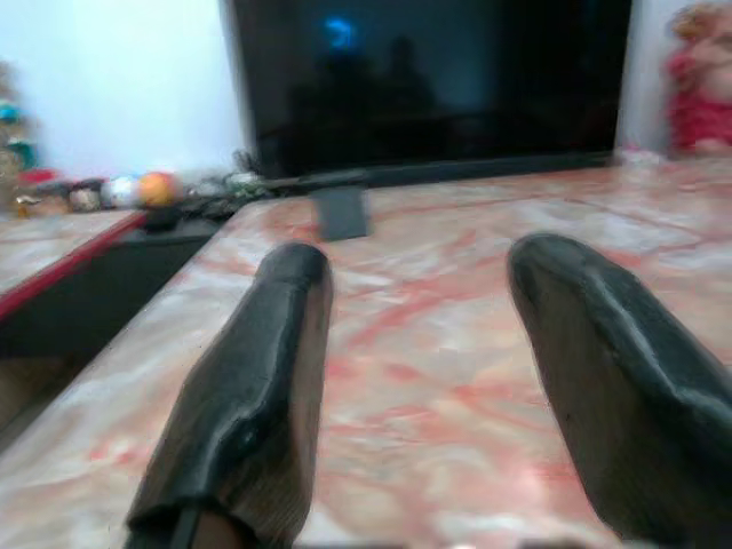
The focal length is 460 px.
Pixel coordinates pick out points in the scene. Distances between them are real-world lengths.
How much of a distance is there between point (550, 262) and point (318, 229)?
0.512 m

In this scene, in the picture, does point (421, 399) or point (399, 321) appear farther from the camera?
point (399, 321)

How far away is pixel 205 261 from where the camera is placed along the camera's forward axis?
57.3cm

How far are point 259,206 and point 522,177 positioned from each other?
1.535 ft

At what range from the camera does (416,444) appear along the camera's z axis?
10.22 inches

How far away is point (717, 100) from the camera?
121.0 cm

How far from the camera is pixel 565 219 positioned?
0.564 m

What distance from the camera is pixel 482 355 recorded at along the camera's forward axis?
32.9 centimetres

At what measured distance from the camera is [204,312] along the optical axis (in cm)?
44.3

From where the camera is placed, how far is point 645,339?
6.2cm

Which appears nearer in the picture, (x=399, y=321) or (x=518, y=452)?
(x=518, y=452)

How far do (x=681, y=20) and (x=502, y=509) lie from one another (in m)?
1.495

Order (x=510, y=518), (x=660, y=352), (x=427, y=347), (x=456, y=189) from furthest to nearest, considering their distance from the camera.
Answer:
(x=456, y=189) → (x=427, y=347) → (x=510, y=518) → (x=660, y=352)

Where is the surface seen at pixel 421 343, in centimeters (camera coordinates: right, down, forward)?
(4.6, 5.7, 35.1)

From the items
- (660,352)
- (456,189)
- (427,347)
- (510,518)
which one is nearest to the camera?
(660,352)

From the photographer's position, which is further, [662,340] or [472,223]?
[472,223]

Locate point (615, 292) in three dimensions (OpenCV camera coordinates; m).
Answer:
(0.039, 0.004, 0.070)

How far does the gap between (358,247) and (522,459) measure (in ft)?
1.149

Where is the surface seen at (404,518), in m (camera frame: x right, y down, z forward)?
(0.021, 0.119, 0.218)

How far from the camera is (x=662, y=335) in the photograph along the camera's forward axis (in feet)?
0.204

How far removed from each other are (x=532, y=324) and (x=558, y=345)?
13 mm

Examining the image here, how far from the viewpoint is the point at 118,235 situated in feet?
2.630

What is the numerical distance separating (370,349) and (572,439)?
275 mm
